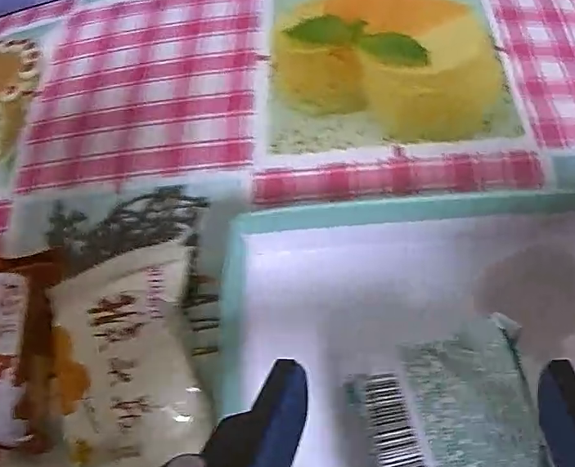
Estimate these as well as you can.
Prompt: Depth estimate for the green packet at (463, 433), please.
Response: 0.134 meters

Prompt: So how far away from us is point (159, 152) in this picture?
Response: 0.221 meters

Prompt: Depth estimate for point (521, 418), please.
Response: 0.133 meters

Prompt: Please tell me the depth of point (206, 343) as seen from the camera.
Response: 0.186 meters

